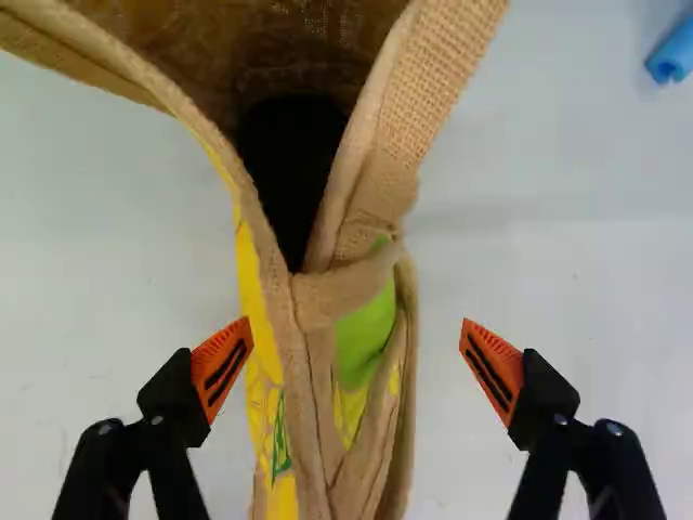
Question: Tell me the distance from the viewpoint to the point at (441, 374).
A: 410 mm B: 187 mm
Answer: A: 410 mm

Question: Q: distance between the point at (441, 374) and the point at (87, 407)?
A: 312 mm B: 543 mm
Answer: B: 543 mm

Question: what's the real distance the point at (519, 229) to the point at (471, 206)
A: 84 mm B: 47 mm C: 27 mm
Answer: A: 84 mm

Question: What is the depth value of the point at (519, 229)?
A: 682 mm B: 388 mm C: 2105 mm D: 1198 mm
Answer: B: 388 mm

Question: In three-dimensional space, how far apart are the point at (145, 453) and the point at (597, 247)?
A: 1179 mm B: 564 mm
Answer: B: 564 mm

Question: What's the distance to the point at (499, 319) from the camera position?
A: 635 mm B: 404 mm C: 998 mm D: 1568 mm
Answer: B: 404 mm

